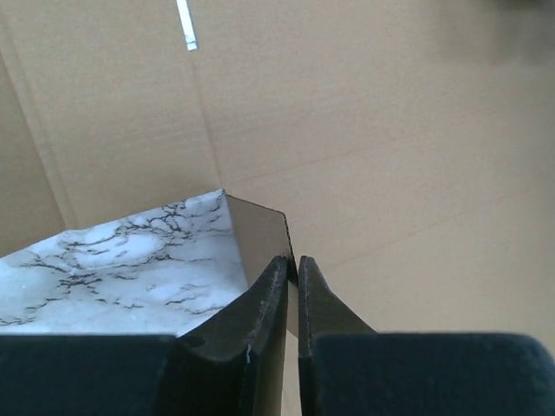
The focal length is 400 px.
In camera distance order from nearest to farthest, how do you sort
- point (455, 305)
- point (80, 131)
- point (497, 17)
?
point (80, 131)
point (497, 17)
point (455, 305)

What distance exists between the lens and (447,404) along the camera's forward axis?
0.097ft

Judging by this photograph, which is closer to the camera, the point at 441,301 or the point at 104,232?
the point at 104,232

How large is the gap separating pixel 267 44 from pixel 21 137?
10.5 centimetres

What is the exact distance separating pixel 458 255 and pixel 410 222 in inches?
2.02

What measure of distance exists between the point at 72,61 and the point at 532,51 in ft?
0.881

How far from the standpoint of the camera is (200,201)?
0.186 meters

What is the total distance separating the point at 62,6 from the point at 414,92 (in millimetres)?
170

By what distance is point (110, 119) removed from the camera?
6.54 inches

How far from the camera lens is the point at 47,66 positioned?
0.155 m

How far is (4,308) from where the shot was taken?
0.538ft

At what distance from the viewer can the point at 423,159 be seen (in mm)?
233

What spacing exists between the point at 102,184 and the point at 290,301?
0.092 m

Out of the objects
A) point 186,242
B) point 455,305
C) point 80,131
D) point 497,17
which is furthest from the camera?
point 455,305

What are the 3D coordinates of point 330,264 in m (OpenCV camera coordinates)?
(0.030, 0.031, 0.220)

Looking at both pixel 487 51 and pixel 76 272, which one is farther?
pixel 487 51

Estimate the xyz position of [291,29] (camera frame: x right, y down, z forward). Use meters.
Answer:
(0.007, -0.083, 0.188)

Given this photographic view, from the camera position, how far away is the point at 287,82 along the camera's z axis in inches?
7.57

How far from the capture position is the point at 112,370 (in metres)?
0.033

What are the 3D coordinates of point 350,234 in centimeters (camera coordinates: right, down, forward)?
(4.1, 1.5, 22.2)

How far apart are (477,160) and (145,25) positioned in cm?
20.5

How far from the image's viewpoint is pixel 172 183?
18.0cm

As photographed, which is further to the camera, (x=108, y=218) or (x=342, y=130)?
(x=342, y=130)
